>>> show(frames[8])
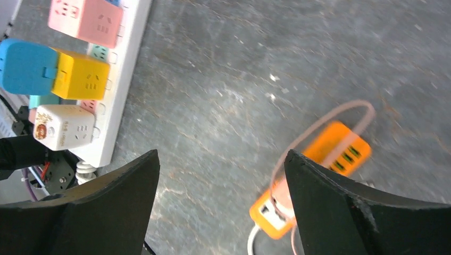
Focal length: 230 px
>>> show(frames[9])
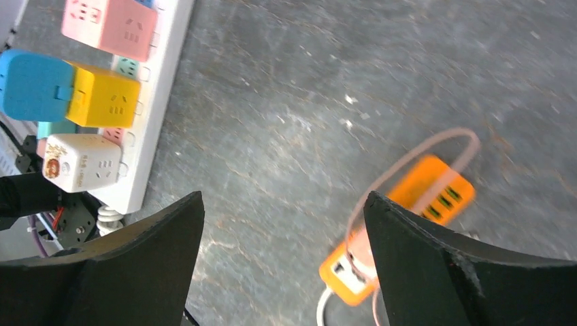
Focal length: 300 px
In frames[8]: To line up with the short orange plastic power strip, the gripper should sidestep right.
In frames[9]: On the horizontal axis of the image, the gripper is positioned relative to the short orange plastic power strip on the left.
